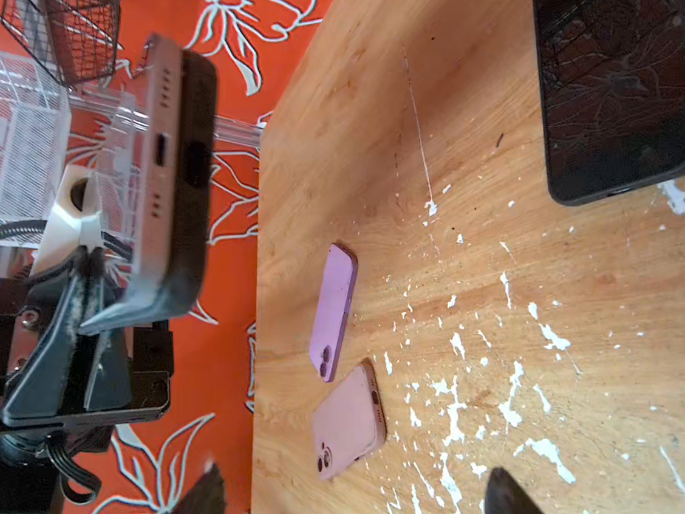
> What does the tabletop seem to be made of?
It seems to be made of wood.
> What's the depth to the black phone case at pixel (195, 157) (metres)?
0.111 m.
> Should the end effector go left or right so it's aligned with the black phone case at pixel (195, 157)?
Left.
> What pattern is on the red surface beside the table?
White outlines of flowers or leaves
> need the TCP aimed at the black phone case at pixel (195, 157), camera frame up or down?
Up.
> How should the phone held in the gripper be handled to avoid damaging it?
Keep a firm but gentle grip on it and lower it slowly so that it doesn't drop or get scratched.
